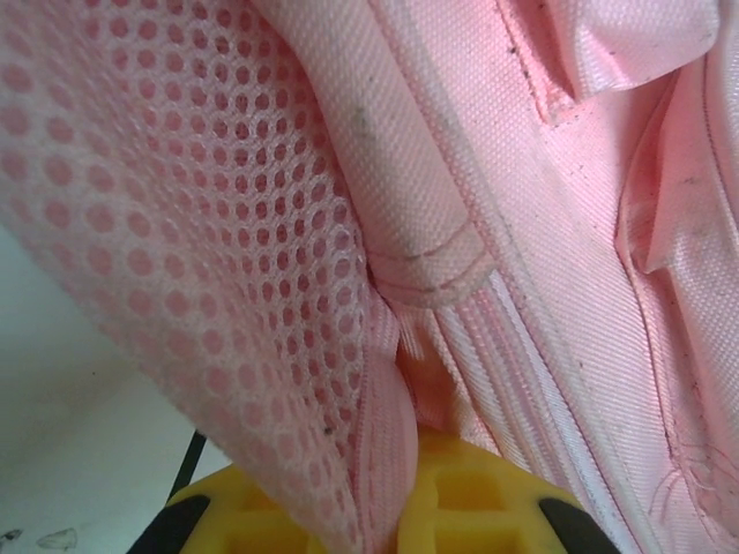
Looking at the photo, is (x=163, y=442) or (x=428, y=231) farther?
(x=163, y=442)

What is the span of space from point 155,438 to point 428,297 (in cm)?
7.8

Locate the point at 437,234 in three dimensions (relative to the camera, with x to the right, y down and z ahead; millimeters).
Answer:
(12, -7, 76)

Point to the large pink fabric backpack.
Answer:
[520, 231]

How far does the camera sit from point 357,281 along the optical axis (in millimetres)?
78

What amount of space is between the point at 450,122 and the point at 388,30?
0.057 ft

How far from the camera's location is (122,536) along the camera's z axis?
0.102m

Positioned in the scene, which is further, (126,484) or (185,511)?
(126,484)

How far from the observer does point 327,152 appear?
0.080 m

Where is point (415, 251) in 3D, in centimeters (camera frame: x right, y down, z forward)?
(0.8, -0.5, 7.6)

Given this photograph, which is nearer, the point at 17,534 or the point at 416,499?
the point at 416,499

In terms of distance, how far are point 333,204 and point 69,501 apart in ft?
0.281

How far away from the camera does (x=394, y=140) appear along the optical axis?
0.071 metres

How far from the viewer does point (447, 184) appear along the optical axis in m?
0.077

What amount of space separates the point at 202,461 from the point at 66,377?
3.8cm

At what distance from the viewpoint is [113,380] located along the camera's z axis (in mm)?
106

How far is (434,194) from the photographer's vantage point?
0.247 feet

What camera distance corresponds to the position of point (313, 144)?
0.080m
